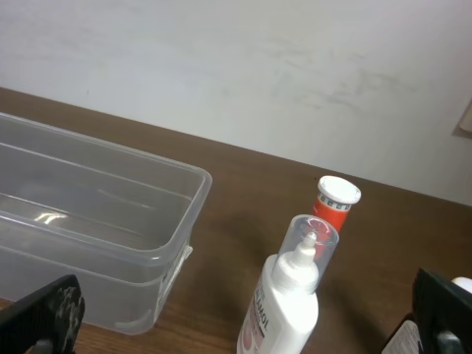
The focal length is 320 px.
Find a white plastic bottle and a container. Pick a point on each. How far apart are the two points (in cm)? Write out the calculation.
White plastic bottle: at (282, 314), depth ≈ 19.2 cm
Container: at (53, 203), depth ≈ 35.5 cm
Gap across the image ≈ 23.8 cm
Depth gap = 35.5 - 19.2 = 16.3 cm
Straight-line distance = √(gap across the image² + depth gap²) = √(23.8² + 16.3²) = 28.8 cm
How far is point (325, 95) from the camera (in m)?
0.57
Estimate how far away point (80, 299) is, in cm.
9.4
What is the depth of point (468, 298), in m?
0.07
